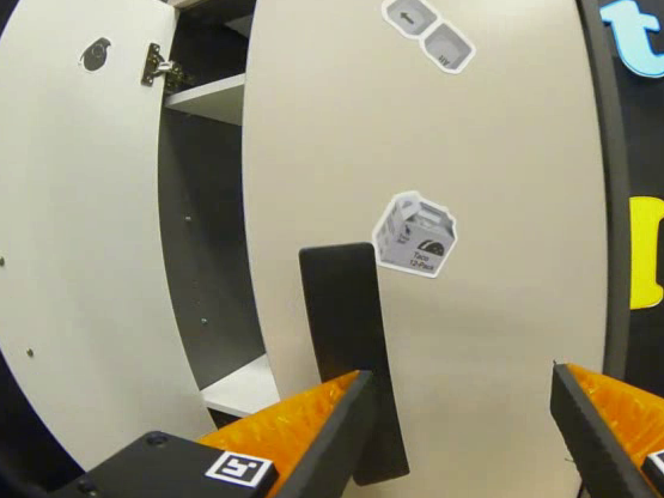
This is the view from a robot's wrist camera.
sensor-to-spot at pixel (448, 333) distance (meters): 0.269
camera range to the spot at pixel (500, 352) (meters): 0.266
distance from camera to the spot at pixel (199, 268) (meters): 0.513
